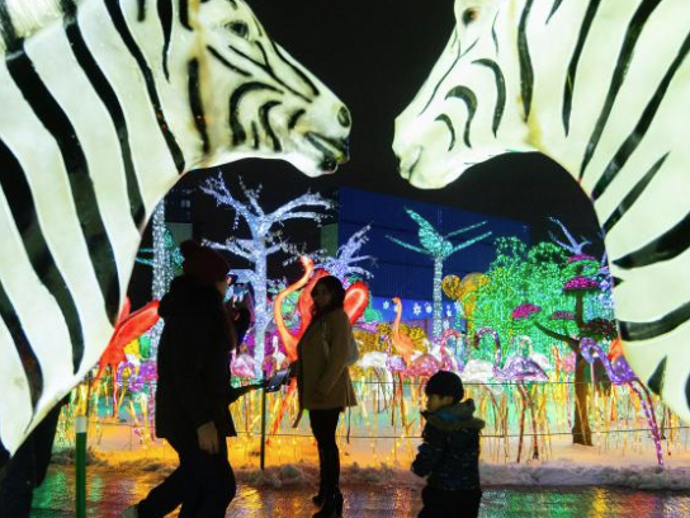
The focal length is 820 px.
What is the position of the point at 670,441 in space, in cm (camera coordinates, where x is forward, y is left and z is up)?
(854, -347, -194)

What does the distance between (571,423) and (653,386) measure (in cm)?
830

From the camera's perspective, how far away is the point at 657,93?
1.33 metres

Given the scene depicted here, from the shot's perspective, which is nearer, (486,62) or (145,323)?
(486,62)

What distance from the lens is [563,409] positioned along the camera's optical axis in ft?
34.5

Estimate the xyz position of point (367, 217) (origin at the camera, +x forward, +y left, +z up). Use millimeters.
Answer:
(44635, -1228, 2259)

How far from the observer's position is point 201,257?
171 inches

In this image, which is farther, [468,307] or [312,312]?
[468,307]

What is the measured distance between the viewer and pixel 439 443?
475 centimetres

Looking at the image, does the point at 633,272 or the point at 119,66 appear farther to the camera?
the point at 119,66

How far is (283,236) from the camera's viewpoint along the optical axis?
3782 cm

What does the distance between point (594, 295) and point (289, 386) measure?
188 inches

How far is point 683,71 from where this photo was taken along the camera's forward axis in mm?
1314

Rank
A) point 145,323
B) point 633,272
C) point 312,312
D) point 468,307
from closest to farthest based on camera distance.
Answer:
point 633,272 → point 312,312 → point 145,323 → point 468,307

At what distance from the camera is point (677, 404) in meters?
1.33

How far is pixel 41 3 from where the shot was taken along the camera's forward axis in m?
1.70

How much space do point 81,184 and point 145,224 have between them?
5.8 inches

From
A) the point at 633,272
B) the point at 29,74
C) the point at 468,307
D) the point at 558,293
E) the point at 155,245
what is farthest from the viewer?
the point at 468,307

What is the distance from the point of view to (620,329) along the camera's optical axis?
140 centimetres

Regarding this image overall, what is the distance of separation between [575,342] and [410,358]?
3646 millimetres

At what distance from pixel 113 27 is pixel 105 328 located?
61 cm

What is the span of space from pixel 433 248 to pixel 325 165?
2451cm

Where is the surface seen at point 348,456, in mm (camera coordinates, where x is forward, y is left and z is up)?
(8260, -36, -1987)
